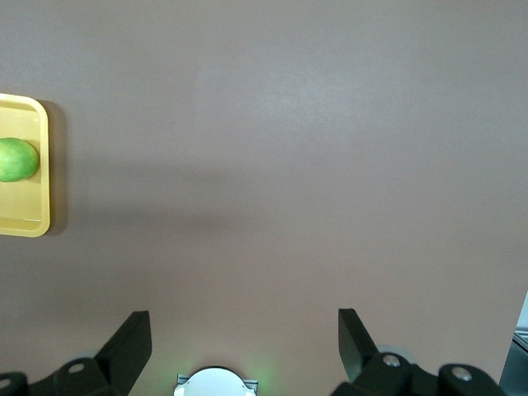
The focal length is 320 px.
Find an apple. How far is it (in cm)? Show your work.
Pixel: (16, 159)
Edge pixels: (19, 139), (19, 180)
Span in the image = 180 - 139 = 41 px
Real span ~ 7.4 cm
Depth = focal length * real span / span in the image = 320 * 7.4 / 41 = 57.8 cm
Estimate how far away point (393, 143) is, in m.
0.630
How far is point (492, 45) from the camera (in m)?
0.595
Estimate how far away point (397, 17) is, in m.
0.579
